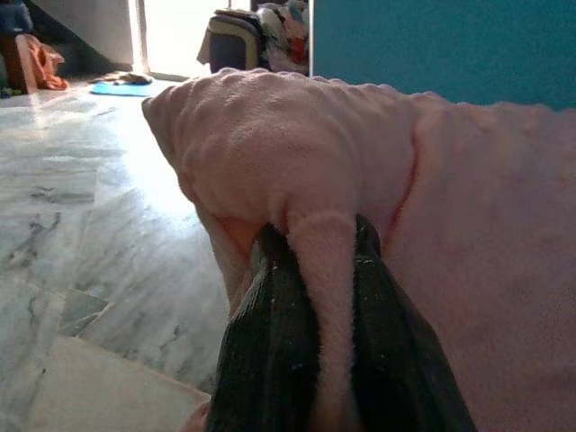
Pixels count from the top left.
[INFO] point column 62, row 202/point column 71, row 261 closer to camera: Point column 71, row 261
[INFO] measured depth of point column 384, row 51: 41.1 cm
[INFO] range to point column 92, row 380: 59.8 cm
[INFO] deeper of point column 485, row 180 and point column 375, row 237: Point column 485, row 180
